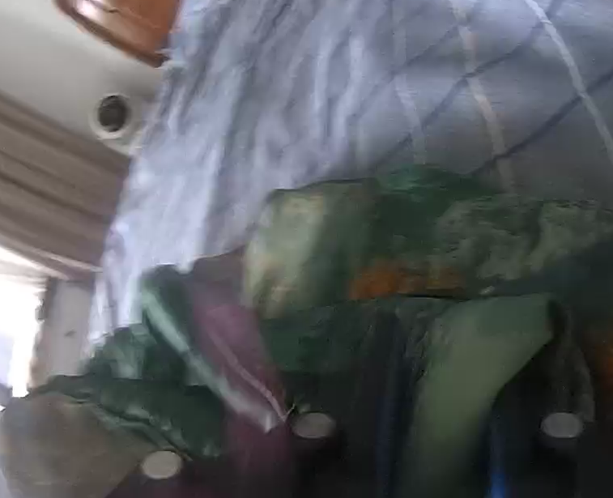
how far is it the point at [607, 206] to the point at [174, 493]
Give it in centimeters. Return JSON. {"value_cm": 15.0}
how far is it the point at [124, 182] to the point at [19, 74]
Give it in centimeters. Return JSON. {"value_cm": 76.3}
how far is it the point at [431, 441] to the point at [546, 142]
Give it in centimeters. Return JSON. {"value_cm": 13.7}
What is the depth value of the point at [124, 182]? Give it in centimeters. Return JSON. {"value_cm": 233.5}
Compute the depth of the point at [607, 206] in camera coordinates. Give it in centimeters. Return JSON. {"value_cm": 14.4}
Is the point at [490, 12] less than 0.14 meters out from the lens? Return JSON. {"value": false}
